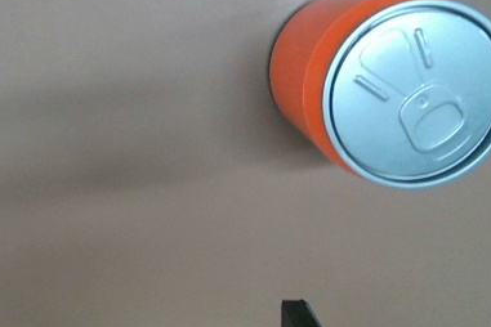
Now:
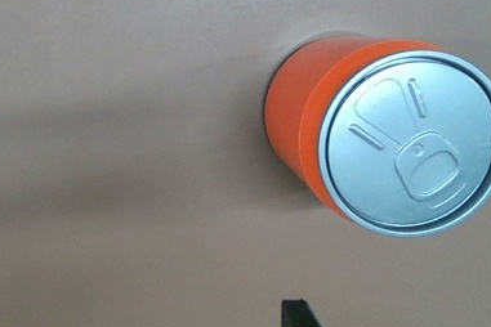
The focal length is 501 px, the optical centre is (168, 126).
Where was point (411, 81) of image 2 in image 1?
[417, 31]
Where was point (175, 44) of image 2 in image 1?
[180, 2]
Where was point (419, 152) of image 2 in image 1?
[424, 103]
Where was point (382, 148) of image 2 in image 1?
[386, 100]
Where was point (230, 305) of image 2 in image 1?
[235, 263]
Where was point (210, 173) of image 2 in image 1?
[215, 132]
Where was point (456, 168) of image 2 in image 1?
[461, 119]
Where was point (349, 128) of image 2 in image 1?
[354, 79]
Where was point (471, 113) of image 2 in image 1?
[477, 64]
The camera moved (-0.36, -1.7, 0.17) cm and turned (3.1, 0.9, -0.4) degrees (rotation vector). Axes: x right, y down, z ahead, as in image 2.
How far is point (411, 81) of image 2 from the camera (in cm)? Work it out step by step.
Match in image 1: (417, 31)
Lens distortion: small
Without the rotation = (417, 31) rotated by (-3.1, -0.9, 0.4) degrees = (406, 61)
Disparity in y = 61 − 81 = -20 px
Pixels from centre = 61 − 126 = -65 px
Depth = (focal length × move down − pixels from centre × move ahead) ÷ disparity = (501 × (-1.7) − (-65) × 0.17) ÷ (-20) = (-851.7 − (-11.05)) ÷ (-20) = -840.65 ÷ (-20) = 42.0 cm
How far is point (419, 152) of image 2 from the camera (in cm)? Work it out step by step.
Match in image 1: (424, 103)
Lens distortion: small
Without the rotation = (424, 103) rotated by (-3.1, -0.9, 0.4) degrees = (414, 132)
Disparity in y = 132 − 152 = -20 px
Pixels from centre = 132 − 126 = 6 px
Depth = (focal length × move down − pixels from centre × move ahead) ÷ disparity = (501 × (-1.7) − 6 × 0.17) ÷ (-20) = (-851.7 − 1.02) ÷ (-20) = -852.72 ÷ (-20) = 42.6 cm
